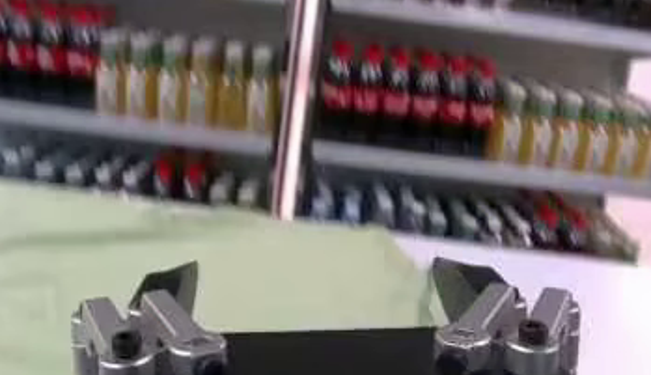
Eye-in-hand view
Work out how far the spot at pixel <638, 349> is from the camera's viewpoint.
About 0.50 m.
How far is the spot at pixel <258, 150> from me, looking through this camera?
About 1.49 m.
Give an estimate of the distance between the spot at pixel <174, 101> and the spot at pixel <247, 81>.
About 0.18 m.
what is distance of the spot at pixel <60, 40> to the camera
About 1.46 m.
